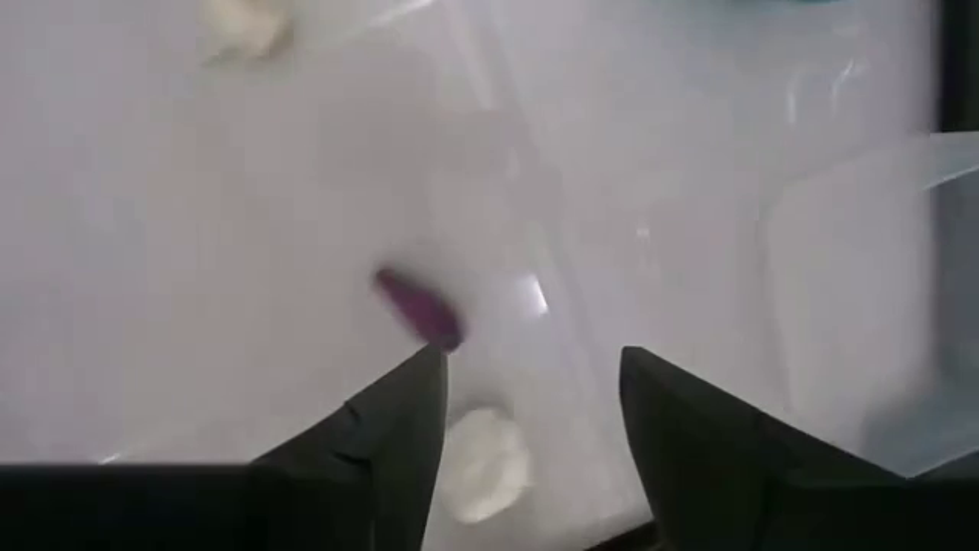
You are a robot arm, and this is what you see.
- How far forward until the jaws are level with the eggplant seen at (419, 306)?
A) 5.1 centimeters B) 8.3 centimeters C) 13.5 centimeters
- C)
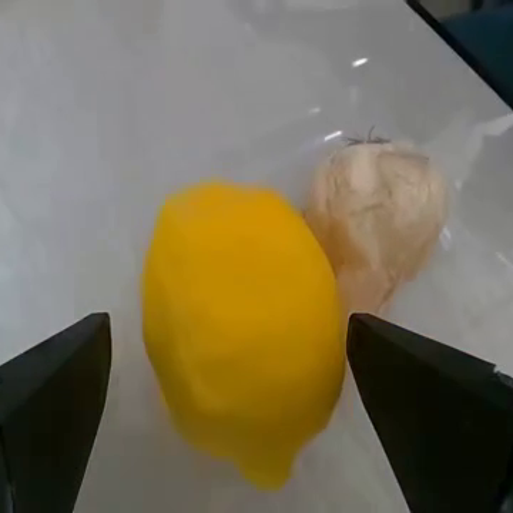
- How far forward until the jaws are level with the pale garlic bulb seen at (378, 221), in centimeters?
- 0.9 centimeters
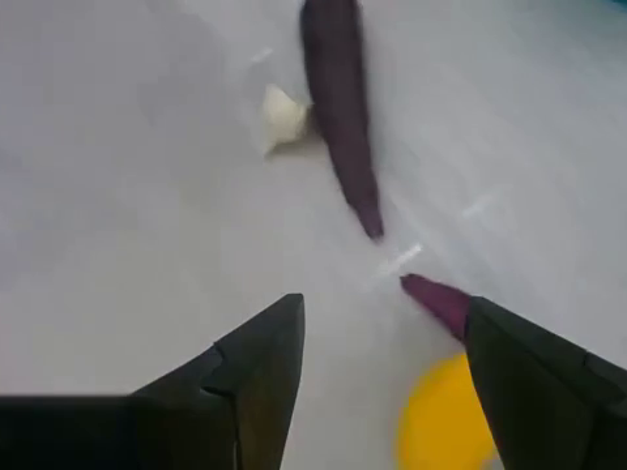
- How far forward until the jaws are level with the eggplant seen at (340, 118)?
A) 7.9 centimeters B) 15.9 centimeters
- B)
